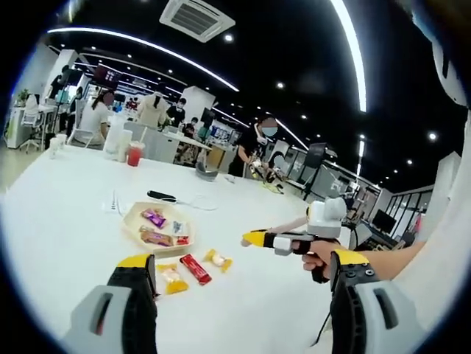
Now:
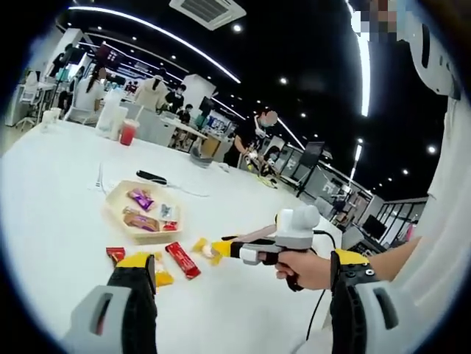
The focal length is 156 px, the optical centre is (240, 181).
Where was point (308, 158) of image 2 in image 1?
[312, 160]
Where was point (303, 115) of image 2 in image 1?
[304, 117]
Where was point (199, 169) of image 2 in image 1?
[206, 183]
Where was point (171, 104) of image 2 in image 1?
[172, 118]
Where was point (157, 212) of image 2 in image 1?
[169, 228]
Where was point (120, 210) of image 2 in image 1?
[136, 229]
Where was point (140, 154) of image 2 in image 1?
[149, 174]
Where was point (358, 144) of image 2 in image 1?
[361, 140]
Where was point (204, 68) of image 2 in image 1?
[202, 79]
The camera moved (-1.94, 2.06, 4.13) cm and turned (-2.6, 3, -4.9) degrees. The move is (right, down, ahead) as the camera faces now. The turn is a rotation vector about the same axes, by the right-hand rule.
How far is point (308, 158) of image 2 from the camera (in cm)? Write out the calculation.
Same point in image 1: (312, 160)
Lens distortion: too large to triangulate
Depth ≈ 205.4 cm
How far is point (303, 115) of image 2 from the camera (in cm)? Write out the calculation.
Same point in image 1: (304, 117)
Lens distortion: too large to triangulate
Depth ≈ 429.6 cm
